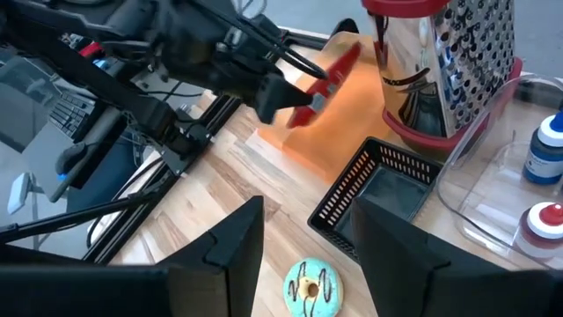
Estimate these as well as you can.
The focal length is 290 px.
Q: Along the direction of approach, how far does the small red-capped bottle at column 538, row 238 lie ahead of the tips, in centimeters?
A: About 11.0 centimeters, forward only.
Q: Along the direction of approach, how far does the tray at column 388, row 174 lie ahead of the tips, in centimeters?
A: About 29.8 centimeters, forward only.
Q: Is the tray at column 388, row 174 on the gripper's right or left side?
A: That's right.
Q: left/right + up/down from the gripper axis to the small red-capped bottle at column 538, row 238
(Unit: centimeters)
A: In the tool frame, pointing the fingers straight at the small red-capped bottle at column 538, row 238 calls for a shift of 21.1 centimeters to the right and 9.4 centimeters down.
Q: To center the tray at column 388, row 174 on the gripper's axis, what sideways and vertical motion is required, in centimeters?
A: Aligning the claw with the tray at column 388, row 174 in gripper coordinates takes 14.8 centimeters to the right and 11.5 centimeters down.
